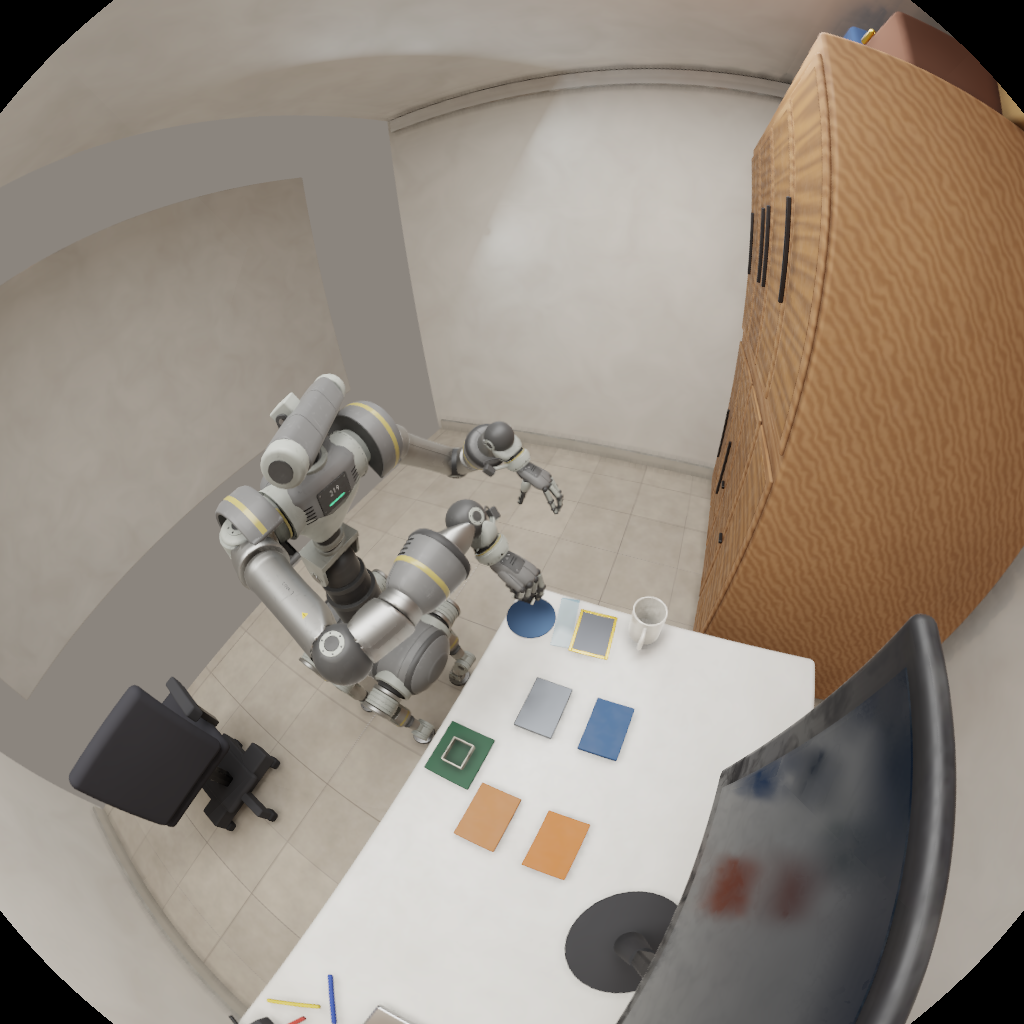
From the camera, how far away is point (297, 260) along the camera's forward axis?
317.2 cm

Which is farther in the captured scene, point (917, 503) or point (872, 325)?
point (917, 503)

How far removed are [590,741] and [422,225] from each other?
3.07 m

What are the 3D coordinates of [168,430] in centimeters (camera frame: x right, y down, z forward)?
(-309.3, -73.4, 250.9)

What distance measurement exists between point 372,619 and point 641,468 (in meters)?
2.53

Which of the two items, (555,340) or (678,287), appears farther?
(555,340)

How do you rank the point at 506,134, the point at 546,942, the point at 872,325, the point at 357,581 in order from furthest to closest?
the point at 506,134, the point at 357,581, the point at 872,325, the point at 546,942

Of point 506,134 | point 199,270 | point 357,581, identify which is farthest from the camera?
point 199,270

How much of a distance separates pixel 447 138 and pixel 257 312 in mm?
2541

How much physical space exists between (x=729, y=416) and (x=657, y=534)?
32.72 inches

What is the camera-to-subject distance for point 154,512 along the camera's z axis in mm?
2522

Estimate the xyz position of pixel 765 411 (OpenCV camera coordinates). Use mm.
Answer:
(860, -341, 1105)

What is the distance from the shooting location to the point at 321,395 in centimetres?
70.4

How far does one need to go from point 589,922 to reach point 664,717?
0.48 meters

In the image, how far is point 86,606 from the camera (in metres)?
1.88

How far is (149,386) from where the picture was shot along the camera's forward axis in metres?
2.22

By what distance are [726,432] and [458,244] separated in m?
2.15

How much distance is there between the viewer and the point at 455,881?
0.51m

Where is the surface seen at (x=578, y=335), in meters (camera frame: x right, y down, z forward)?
(0.438, -1.161, 2.371)

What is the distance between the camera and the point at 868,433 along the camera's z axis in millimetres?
652

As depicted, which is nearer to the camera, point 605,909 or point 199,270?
point 605,909

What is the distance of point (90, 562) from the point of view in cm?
192.8

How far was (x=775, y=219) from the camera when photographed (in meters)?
0.86
